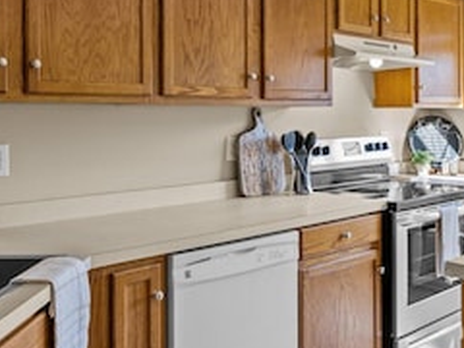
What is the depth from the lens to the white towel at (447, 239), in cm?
312.7
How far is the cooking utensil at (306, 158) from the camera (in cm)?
313.5
